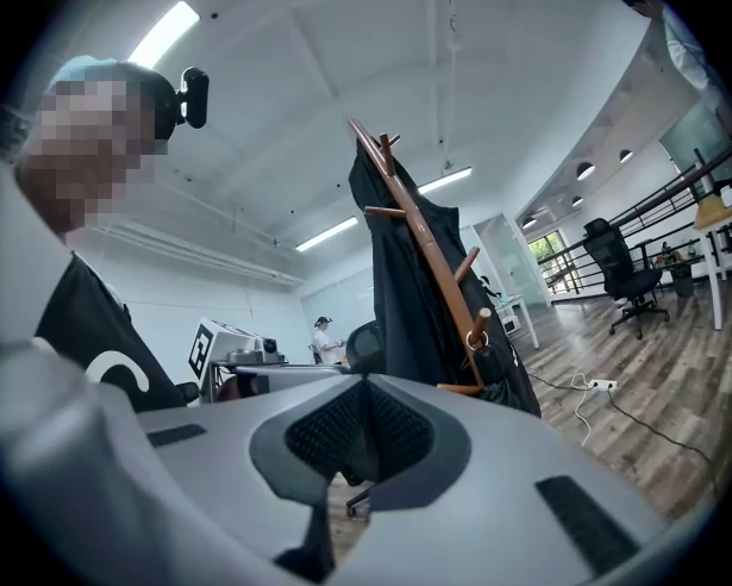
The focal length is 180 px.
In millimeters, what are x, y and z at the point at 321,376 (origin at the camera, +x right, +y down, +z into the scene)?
(-36, 69, 138)

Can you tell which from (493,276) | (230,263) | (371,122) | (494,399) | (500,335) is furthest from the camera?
(493,276)

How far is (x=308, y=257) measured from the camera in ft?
14.818

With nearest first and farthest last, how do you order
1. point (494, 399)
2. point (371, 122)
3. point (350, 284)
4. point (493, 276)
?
point (494, 399)
point (371, 122)
point (493, 276)
point (350, 284)

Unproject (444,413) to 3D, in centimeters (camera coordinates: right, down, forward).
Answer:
(3.1, 4.9, 6.1)

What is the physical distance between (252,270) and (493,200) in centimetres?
525.2

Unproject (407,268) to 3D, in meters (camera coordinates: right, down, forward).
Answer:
(0.098, -0.057, 0.412)

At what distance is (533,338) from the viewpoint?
1950 mm

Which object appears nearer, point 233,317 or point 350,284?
point 233,317

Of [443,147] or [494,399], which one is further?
[443,147]

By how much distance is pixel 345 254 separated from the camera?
4235 mm

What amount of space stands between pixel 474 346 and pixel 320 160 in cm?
320.9

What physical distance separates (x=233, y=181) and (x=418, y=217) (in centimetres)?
318.6

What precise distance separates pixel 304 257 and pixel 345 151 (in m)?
2.791

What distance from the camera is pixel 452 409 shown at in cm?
6.2

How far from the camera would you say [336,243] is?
429.3cm

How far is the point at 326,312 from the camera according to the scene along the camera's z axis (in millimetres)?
4217

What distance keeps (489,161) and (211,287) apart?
19.327ft

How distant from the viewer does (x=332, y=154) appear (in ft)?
7.872

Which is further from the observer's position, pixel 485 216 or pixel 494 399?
pixel 485 216

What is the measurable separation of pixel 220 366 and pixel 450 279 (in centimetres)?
35.8

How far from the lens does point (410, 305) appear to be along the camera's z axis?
0.395m

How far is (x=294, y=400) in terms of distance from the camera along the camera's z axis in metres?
0.070
